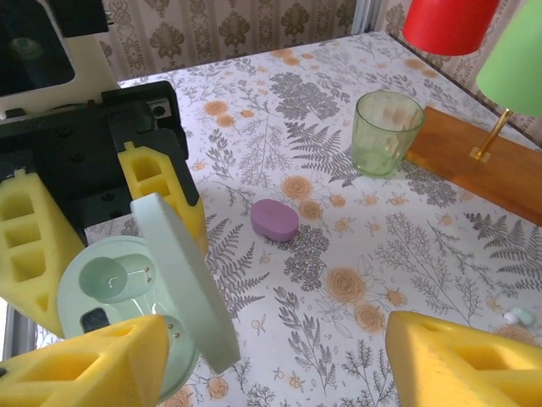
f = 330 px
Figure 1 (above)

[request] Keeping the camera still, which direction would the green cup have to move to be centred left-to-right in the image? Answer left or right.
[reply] left
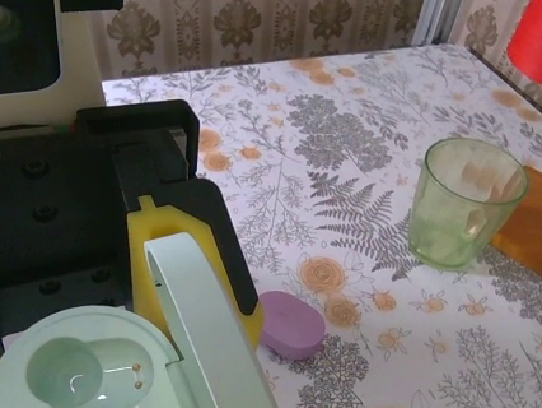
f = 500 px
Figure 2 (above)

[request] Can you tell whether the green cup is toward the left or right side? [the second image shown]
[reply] right
